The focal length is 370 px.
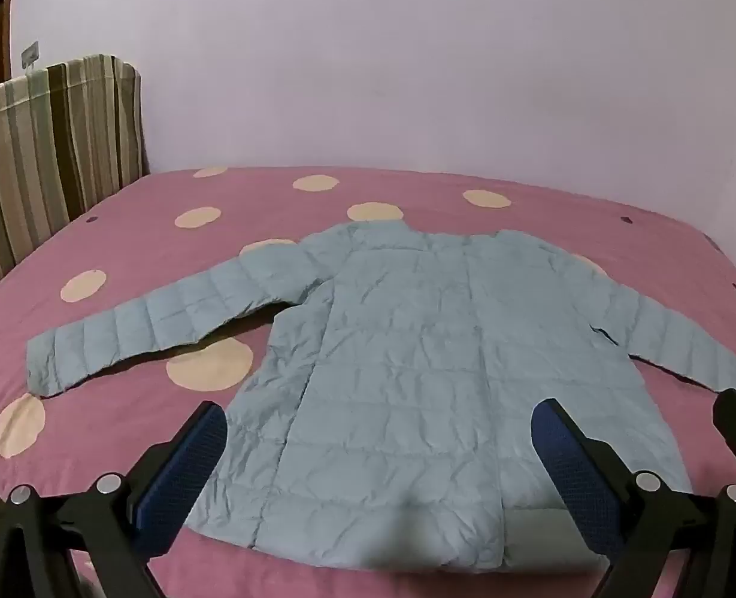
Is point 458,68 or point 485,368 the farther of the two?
point 458,68

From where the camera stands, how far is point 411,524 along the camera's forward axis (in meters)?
0.232

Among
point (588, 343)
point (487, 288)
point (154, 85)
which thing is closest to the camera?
point (588, 343)

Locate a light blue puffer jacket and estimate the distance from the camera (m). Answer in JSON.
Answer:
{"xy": [410, 370], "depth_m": 0.362}

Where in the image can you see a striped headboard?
(21,155)

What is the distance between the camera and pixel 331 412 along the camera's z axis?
1.048ft

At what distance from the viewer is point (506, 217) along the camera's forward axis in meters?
0.709

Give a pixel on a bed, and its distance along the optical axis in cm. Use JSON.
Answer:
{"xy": [440, 197], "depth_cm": 78.2}

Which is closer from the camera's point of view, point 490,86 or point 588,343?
point 588,343

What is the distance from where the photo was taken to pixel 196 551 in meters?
0.214

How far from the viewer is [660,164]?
74.5 cm

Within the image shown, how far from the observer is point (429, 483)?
0.853ft

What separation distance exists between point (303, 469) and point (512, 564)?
0.179m

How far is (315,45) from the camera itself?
0.786 m

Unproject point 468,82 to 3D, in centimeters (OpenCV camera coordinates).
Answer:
(24.3, -54.4, 77.7)

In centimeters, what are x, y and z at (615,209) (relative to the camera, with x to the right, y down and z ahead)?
(65.5, -24.4, 79.5)

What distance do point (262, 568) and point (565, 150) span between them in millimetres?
1039

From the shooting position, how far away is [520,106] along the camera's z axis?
2.562 ft

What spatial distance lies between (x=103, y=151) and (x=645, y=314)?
4.609 ft

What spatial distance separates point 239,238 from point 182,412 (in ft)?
1.248
